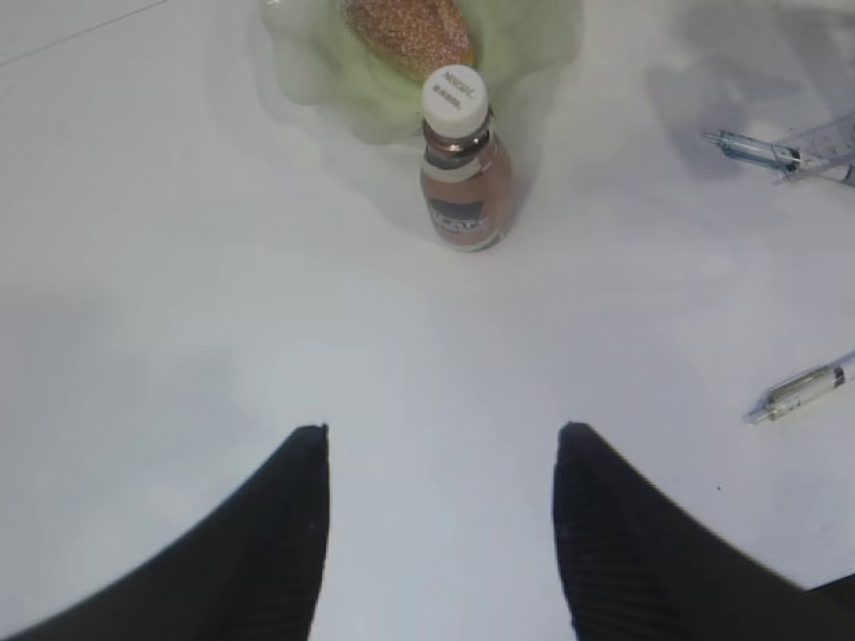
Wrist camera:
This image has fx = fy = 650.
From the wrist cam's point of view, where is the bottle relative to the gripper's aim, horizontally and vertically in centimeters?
Right by 1.7 cm / up by 0.9 cm
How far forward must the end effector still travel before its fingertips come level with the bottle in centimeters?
Approx. 25.8 cm
